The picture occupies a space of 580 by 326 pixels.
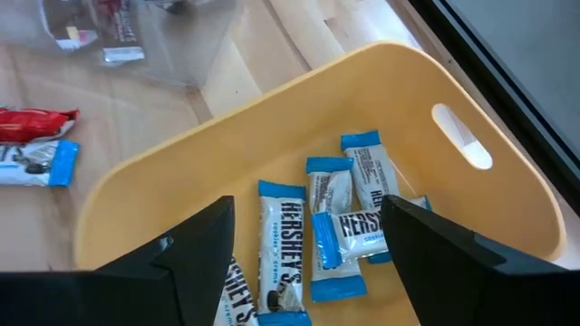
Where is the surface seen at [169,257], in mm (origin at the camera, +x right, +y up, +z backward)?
(-25, -20, -62)

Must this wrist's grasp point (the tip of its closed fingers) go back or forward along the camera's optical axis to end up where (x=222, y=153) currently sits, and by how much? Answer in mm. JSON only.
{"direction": "forward", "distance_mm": 57}

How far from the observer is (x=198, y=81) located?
0.240 metres

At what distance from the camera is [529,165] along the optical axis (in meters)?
0.154

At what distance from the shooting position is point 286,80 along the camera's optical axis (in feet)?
0.822

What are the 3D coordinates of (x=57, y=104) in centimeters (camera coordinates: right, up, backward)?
(-17.4, 4.2, -22.0)

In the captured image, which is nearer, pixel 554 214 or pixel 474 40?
pixel 554 214

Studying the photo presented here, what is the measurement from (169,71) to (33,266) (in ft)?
0.531

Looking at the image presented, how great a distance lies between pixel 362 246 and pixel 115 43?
9.30 inches

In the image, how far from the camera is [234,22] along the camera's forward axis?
0.267 metres

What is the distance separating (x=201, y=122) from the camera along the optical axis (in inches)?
8.99

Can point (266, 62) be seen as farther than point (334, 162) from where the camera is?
Yes

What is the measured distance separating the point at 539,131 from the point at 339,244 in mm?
203

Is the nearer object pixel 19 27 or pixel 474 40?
pixel 19 27

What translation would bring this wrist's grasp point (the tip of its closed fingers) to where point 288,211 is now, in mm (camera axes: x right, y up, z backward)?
(-10, -15, -88)

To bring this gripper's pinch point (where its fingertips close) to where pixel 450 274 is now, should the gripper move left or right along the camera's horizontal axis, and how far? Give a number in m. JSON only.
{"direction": "right", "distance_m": 0.030}

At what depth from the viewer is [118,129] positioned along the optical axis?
0.219 meters

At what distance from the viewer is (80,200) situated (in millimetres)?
198

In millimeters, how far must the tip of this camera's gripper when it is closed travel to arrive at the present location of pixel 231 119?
66

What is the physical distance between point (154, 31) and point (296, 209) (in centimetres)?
19.2

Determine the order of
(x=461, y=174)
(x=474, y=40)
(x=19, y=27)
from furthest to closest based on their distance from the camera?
1. (x=474, y=40)
2. (x=19, y=27)
3. (x=461, y=174)

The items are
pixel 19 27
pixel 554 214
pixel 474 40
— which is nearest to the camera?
pixel 554 214

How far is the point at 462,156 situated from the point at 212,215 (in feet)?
0.526

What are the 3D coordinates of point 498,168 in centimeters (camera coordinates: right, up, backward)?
(11.8, -0.4, -16.5)

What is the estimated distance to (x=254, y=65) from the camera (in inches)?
9.93

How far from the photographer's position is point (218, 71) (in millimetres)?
246

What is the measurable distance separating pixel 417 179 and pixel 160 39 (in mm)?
235
